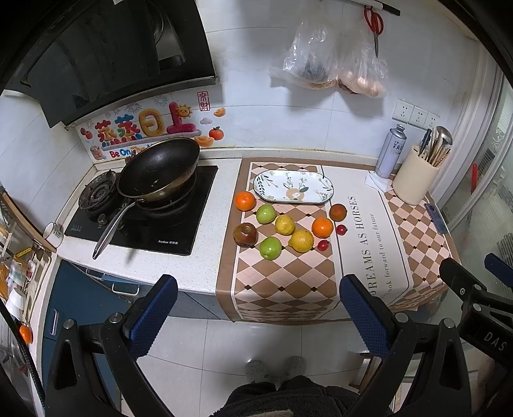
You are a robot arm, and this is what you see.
(1) Give me the width of the dark brownish apple located at (245,235), please. In inches, please.
Solution: 2.7
(2) Say the depth of the dark brownish apple located at (245,235). In inches, please.
Solution: 20.4
